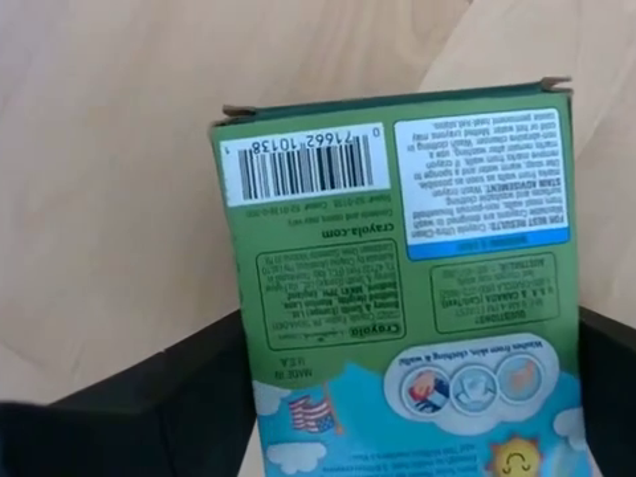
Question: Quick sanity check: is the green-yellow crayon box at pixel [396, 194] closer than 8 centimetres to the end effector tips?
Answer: yep

